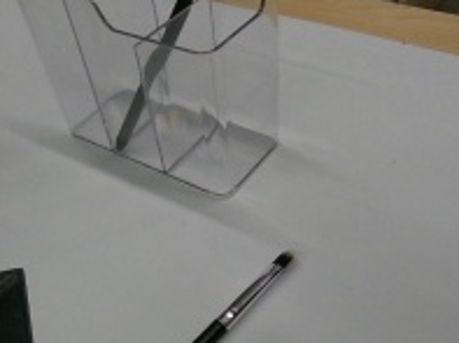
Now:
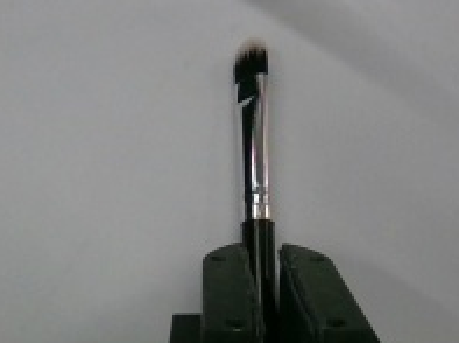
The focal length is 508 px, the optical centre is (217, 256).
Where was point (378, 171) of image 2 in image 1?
[263, 284]
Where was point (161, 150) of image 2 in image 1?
[149, 289]
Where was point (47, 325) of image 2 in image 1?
out of view
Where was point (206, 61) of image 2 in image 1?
[170, 242]
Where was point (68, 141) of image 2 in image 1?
[100, 291]
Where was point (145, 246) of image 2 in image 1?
[144, 337]
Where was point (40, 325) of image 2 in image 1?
out of view
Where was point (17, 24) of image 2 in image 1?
[69, 236]
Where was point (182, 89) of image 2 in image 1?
[158, 258]
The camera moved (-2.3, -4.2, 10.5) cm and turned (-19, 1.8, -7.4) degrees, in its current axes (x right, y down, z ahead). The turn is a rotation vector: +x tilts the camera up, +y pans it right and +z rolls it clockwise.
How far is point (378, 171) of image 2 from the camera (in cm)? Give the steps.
Match in image 1: (263, 284)
Lens distortion: small
With the camera's turn undone = (263, 284) rotated by (19, -1.8, 7.4) degrees = (255, 117)
Disparity in x = 255 - 378 = -123 px
Pixels from centre = 255 - 217 = 38 px
Depth = (focal length × move right - pixels from centre × move ahead) / disparity = (508 × (-2.3) - 38 × 10.5) / (-123) = (-1168.4 - 399) / (-123) = -1567.4 / (-123) = 12.7 cm
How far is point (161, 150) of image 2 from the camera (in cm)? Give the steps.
Match in image 1: (149, 289)
Lens distortion: small
With the camera's turn undone = (149, 289) rotated by (19, -1.8, 7.4) degrees = (137, 107)
Disparity in y = 107 - 150 = -43 px
Pixels from centre = 107 - 256 = -149 px
Depth = (focal length × move down - pixels from centre × move ahead) / disparity = (508 × (-4.2) - (-149) × 10.5) / (-43) = (-2133.6 - (-1564.5)) / (-43) = -569.1 / (-43) = 13.2 cm
